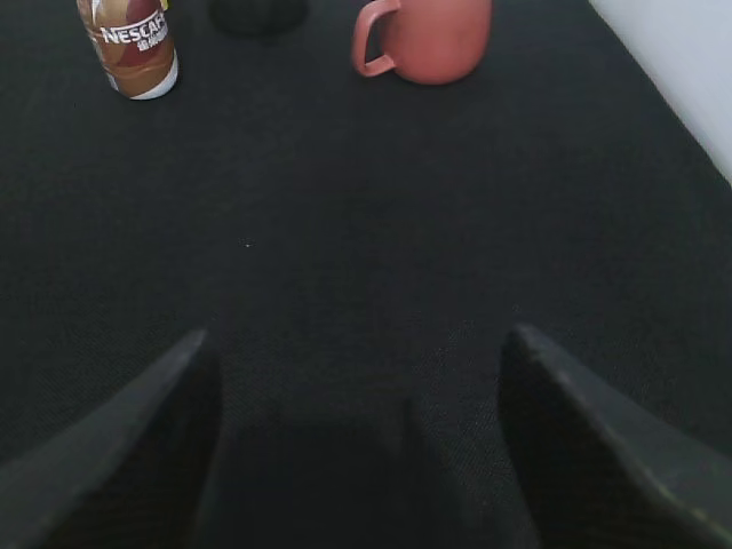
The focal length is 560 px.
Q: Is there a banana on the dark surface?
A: No, there is no banana in view.
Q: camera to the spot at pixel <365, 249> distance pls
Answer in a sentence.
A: Relative to the camera, the spot at pixel <365, 249> sits at a depth of 31.0 centimetres.
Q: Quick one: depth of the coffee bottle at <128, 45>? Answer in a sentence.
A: The distance from the camera to the coffee bottle at <128, 45> comes out to 36.0 centimetres.
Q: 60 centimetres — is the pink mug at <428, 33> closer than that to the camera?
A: yes
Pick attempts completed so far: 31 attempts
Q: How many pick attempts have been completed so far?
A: 31 attempts
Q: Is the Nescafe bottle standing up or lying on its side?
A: The Nescafe bottle is standing upright.
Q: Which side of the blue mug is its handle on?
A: The mug is actually a pinkish red, not blue, and its handle is on the left side in the photo.
